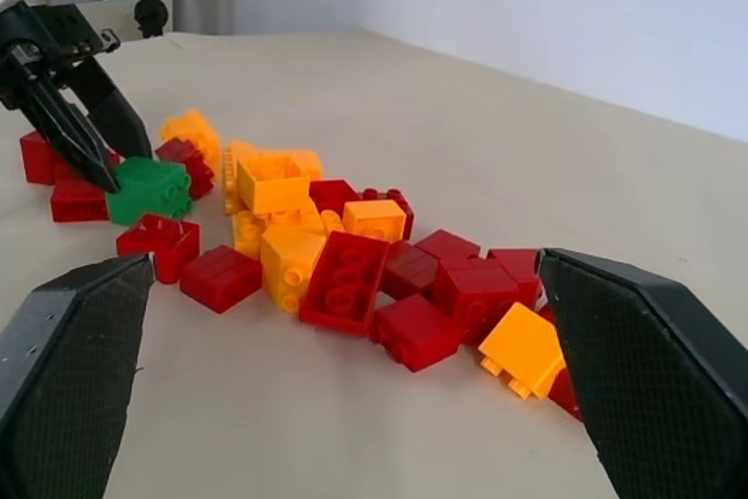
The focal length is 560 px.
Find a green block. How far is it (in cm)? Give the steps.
Location: (155, 187)
Opposite edges: (121, 191), (187, 191)
Apparent size = 187 - 121 = 66 px
Real size ≈ 3.9 cm
Distance = focal length * real size / apparent size = 560 * 3.9 / 66 = 33.1 cm
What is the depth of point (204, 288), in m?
0.271
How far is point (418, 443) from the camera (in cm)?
21.4
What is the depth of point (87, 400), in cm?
7.3
